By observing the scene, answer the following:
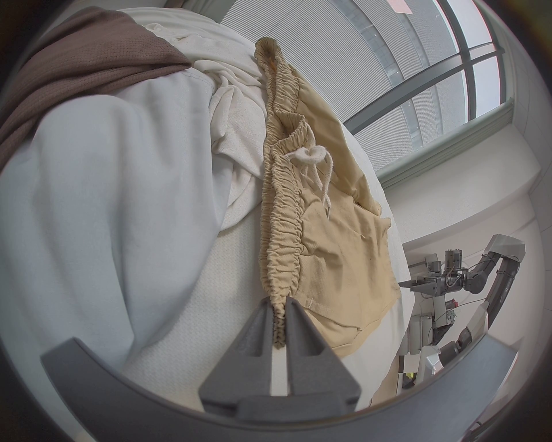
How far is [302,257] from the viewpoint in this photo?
99 millimetres

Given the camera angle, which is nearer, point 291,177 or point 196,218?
point 196,218

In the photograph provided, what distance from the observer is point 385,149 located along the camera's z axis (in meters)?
1.276

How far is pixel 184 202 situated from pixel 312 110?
0.533 feet

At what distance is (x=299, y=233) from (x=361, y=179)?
0.228 metres

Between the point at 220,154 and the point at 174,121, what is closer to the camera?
the point at 174,121

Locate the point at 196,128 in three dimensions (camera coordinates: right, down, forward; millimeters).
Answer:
(-50, -58, 78)

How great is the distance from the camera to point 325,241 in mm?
118

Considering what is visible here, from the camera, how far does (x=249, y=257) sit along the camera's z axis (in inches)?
4.08

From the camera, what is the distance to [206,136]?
0.270ft

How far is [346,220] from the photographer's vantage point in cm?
22.9

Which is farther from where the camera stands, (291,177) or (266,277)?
(291,177)

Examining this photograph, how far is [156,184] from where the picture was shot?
0.054 metres

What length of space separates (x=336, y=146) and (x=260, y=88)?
0.112 m

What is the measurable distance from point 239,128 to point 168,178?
0.064 metres

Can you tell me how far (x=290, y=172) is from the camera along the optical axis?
0.114 meters

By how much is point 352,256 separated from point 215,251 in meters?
0.189

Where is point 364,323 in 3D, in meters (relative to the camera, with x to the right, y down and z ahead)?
(0.121, 0.139, 0.157)

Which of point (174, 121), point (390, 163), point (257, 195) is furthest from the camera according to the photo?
point (390, 163)

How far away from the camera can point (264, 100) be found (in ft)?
0.406

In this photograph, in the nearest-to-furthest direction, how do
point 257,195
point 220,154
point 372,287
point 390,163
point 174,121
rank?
point 174,121
point 220,154
point 257,195
point 372,287
point 390,163

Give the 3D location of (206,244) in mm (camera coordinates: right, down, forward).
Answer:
(-37, 13, 76)

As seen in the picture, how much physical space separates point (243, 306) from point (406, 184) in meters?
2.260
